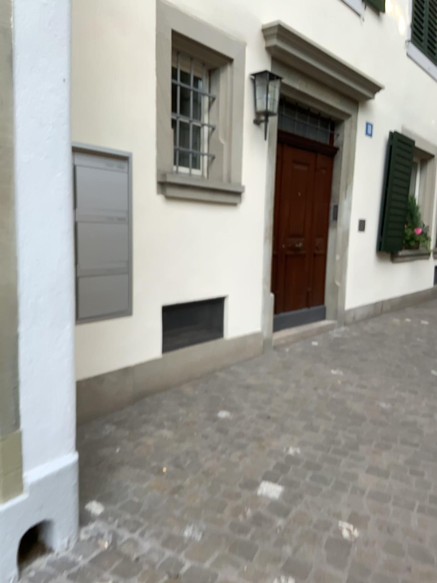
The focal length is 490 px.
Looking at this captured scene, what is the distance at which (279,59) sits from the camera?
4.22 metres

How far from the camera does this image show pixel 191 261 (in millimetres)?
3631

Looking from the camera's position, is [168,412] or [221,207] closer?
[168,412]

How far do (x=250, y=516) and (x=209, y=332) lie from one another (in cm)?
188

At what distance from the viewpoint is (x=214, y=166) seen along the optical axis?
152 inches

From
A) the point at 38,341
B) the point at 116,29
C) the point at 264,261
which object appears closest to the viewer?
the point at 38,341

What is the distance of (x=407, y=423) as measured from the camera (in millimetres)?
3266

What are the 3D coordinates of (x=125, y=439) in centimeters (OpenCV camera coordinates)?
(-52, 88, 277)

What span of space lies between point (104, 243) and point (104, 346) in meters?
0.63

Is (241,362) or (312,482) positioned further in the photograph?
(241,362)

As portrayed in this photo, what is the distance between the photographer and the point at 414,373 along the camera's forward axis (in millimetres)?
4430

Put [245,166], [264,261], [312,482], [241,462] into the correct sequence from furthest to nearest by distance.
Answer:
[264,261] → [245,166] → [241,462] → [312,482]

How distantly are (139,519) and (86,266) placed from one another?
1410 millimetres

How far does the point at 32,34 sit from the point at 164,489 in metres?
1.95

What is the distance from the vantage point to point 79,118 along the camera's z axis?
8.87 ft

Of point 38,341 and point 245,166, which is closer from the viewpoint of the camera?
point 38,341

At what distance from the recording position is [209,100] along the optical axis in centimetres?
376

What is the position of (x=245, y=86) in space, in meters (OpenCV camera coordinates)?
(0.23, -1.60, 3.94)

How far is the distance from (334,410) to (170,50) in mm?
2750

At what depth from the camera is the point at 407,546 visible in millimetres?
2002

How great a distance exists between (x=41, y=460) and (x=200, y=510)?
2.64ft

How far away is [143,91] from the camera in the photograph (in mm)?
3066

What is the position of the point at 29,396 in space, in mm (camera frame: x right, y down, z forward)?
(-640, 378, 1663)
